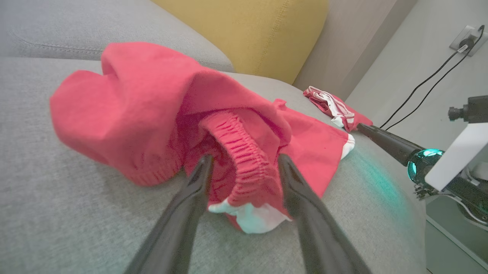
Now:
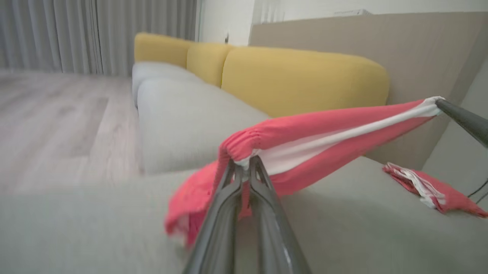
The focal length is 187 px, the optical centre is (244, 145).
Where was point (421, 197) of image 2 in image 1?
[333, 117]
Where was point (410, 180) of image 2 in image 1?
[326, 102]
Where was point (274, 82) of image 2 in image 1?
out of view
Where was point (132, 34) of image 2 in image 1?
out of view
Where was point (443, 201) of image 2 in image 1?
[352, 120]
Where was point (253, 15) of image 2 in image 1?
out of view
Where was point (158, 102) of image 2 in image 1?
out of view
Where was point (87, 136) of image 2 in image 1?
out of view
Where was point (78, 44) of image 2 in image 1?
out of view
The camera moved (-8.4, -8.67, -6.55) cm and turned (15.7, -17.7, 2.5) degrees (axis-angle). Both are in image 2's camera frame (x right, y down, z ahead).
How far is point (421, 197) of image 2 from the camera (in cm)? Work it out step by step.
In image 1: (333, 117)
Lens distortion: too large to triangulate
Estimated depth: about 41.1 cm
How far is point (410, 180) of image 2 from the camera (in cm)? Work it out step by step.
In image 1: (326, 102)
Lens distortion: too large to triangulate
Estimated depth: about 44.1 cm
